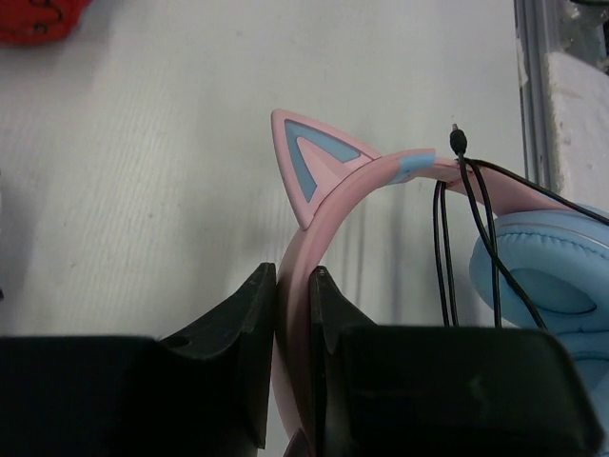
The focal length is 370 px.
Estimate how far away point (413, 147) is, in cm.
28.6
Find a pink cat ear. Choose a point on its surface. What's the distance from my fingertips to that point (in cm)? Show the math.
Where the fingertips would meet: pixel (292, 274), depth ≈ 14.9 cm
Pink cat ear: pixel (318, 156), depth ≈ 15.6 cm
Ahead = object depth - fingertip depth = 15.6 - 14.9 = 0.7 cm
Right of the fingertips ≈ 1.1 cm
Down from the fingertips ≈ -4.9 cm
Total distance = sqrt(ahead^2 + right^2 + down^2) = sqrt(0.7^2 + 1.1^2 + (-4.9)^2) = 5.1 cm
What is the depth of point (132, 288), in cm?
19.1
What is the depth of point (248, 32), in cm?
24.7
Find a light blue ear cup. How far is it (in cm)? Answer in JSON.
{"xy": [555, 251], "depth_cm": 17.7}
